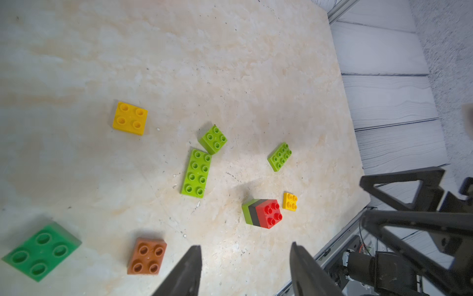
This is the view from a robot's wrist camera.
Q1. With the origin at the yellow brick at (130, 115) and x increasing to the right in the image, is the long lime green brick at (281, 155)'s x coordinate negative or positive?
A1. Positive

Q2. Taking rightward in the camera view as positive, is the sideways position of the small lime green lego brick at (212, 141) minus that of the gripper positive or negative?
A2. Negative

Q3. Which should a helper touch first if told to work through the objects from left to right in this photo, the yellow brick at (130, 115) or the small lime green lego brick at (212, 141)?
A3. The yellow brick

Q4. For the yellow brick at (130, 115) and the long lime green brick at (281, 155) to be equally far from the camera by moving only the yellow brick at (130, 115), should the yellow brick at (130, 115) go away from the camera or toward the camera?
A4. Away from the camera

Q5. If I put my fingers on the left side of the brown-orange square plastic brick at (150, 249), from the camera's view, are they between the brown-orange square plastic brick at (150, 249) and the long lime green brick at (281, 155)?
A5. No

